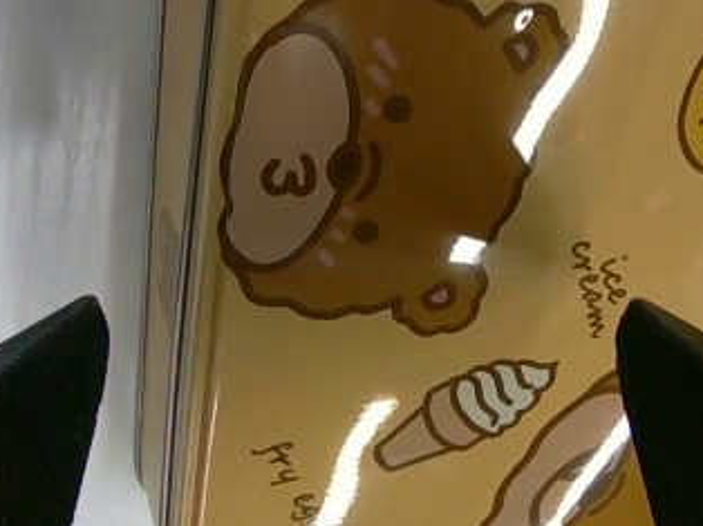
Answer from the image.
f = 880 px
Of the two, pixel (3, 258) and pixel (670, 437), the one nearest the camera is pixel (670, 437).
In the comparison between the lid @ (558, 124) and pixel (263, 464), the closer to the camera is the lid @ (558, 124).
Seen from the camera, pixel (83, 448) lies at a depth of 138 mm.
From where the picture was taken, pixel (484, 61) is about 130 mm away.
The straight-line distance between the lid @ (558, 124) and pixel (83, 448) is 90 mm.
